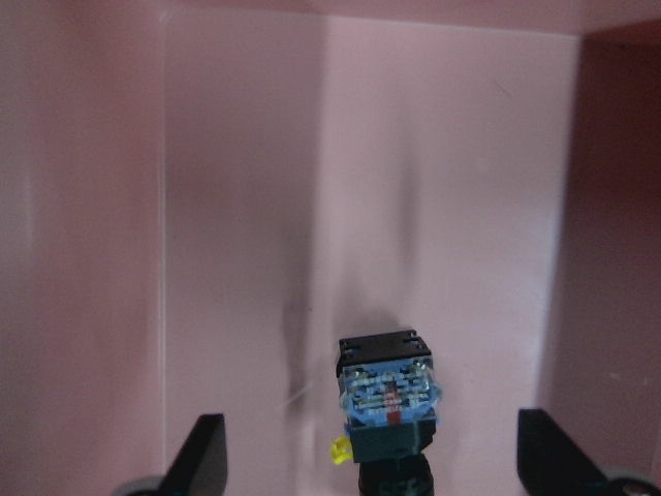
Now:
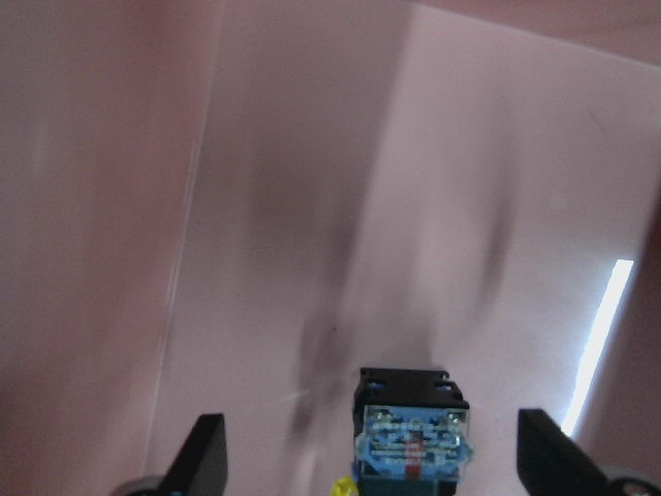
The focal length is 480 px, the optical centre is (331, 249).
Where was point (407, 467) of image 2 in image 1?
[388, 414]
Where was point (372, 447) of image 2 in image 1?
[355, 403]
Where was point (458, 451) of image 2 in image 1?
[429, 393]
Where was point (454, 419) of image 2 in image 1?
[422, 365]
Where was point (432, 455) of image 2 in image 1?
[407, 400]
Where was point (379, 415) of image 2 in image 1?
[356, 374]
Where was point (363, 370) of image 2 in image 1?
[340, 341]
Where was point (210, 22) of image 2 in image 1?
[153, 62]
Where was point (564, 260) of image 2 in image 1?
[498, 215]
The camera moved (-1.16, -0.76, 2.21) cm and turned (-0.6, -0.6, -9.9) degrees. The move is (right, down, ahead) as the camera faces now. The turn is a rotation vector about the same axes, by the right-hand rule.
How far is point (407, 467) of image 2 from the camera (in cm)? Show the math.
Same point in image 1: (388, 414)
Lens distortion: small
With the camera's turn undone = (388, 414) rotated by (0.6, 0.6, 9.9) degrees = (364, 416)
Parallax in y = 416 - 467 = -51 px
Pixels from centre = 416 - 249 = 167 px
Depth = (focal length * move down - pixels from centre * move ahead) / parallax = (480 * (-0.76) - 167 * 2.21) / (-51) = (-364.8 - 369.07) / (-51) = -733.87 / (-51) = 14.4 cm
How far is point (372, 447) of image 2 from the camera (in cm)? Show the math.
Same point in image 1: (355, 403)
Lens distortion: small
With the camera's turn undone = (355, 403) rotated by (0.6, 0.6, 9.9) degrees = (334, 400)
Parallax in y = 400 - 447 = -47 px
Pixels from centre = 400 - 249 = 151 px
Depth = (focal length * move down - pixels from centre * move ahead) / parallax = (480 * (-0.76) - 151 * 2.21) / (-47) = (-364.8 - 333.71) / (-47) = -698.51 / (-47) = 14.9 cm
